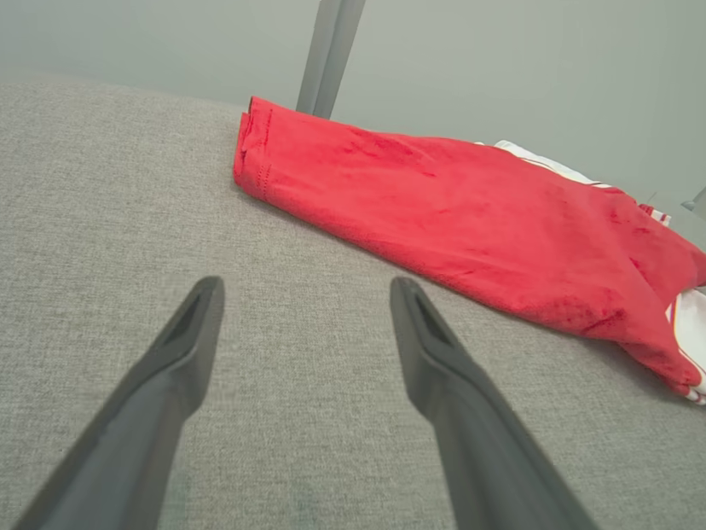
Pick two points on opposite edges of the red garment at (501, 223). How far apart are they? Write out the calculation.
Real size ≈ 31.7 cm
Opposite edges: (249, 108), (672, 302)
Size in pixels = sqrt((672 - 249)^2 + (302 - 108)^2) = 465 px
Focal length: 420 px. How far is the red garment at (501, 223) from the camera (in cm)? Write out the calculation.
Distance from the camera = focal length * real size / size in pixels = 420 * 31.7 / 465 = 28.6 cm
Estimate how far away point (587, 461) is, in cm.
19.3
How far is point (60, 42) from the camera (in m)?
0.59
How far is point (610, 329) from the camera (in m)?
0.24
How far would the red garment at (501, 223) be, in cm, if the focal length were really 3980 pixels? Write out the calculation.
Distance from the camera = focal length * real size / size in pixels = 3980 * 31.7 / 465 = 271.3 cm
